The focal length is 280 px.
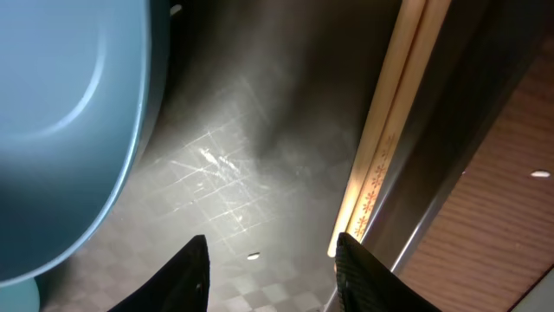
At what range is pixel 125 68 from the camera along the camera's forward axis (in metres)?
0.113

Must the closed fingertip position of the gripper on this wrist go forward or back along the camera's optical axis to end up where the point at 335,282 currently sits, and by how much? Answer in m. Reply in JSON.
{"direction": "back", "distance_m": 0.025}

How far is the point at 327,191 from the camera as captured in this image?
0.128 meters

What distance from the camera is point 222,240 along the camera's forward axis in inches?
5.66

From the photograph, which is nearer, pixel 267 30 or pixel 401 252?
pixel 267 30

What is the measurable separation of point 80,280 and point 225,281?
3.51 inches

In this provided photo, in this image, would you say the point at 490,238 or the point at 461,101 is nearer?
the point at 461,101

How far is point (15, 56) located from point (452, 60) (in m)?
0.175

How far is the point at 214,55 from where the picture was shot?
0.365ft

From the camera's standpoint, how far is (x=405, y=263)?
0.137 meters

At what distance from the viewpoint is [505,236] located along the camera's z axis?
0.129 m

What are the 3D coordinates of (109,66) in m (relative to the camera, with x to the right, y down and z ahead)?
(-0.068, -0.036, 0.115)

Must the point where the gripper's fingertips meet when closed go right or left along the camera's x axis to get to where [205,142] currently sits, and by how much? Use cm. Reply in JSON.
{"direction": "left", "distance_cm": 3.0}

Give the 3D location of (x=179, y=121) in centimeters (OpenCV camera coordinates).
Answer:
(-4.2, -1.4, 12.3)

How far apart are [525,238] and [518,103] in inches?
2.58

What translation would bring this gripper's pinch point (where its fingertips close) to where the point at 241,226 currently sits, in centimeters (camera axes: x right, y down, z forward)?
(-1.6, 0.1, 4.5)

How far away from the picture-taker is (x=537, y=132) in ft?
0.363

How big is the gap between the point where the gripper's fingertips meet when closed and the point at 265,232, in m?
0.045

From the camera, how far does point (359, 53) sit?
10.6 centimetres

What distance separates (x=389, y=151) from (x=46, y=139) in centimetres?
15.5

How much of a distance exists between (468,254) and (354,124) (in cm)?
8.8

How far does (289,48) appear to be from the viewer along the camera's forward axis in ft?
0.353

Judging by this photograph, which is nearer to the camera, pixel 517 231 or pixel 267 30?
pixel 267 30

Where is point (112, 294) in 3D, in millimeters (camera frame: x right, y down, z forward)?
(-97, 84, 167)

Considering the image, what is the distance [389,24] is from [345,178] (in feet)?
0.207
